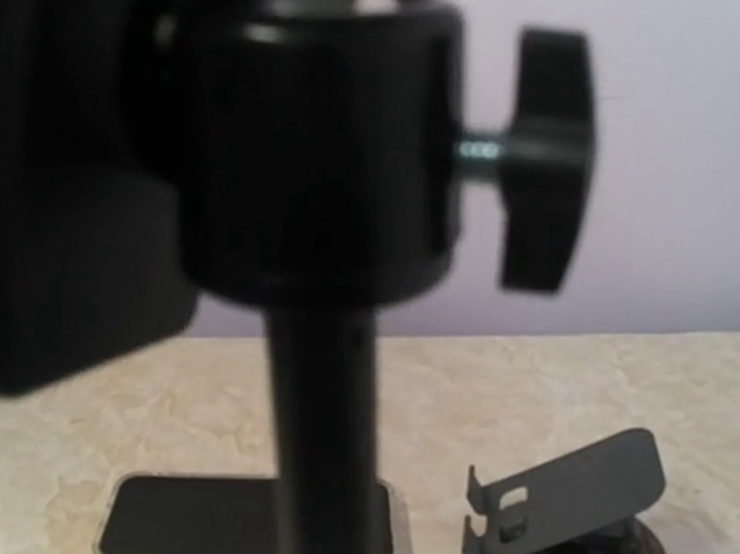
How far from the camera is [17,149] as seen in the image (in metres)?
0.073

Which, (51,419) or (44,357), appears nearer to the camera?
(44,357)

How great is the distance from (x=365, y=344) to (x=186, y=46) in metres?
0.034

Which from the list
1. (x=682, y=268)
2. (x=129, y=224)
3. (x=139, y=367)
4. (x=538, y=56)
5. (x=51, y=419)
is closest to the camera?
(x=538, y=56)

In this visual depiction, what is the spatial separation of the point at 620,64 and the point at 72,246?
0.590m

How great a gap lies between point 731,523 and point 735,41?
0.374 metres

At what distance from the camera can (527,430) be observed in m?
0.517

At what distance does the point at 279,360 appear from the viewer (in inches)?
3.24

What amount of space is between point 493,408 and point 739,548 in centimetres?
18.0

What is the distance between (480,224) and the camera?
64.8 cm

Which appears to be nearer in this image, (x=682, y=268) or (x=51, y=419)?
(x=51, y=419)

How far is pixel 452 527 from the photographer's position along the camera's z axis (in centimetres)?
42.9

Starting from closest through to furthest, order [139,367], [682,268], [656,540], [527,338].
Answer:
[656,540] → [139,367] → [527,338] → [682,268]

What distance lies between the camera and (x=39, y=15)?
70 millimetres

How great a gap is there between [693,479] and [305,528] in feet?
1.450

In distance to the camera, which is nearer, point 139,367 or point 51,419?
point 51,419

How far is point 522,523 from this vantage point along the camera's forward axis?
39.1 cm

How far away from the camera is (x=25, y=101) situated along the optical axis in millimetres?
72

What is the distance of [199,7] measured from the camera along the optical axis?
7.1cm

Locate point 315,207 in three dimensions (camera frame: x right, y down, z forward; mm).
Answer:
(-5, -6, 69)

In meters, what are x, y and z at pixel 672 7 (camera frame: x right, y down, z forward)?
(0.229, -0.203, 0.593)

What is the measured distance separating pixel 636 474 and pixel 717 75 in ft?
1.242

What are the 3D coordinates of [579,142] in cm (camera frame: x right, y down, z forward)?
(1.7, -1.1, 6.5)
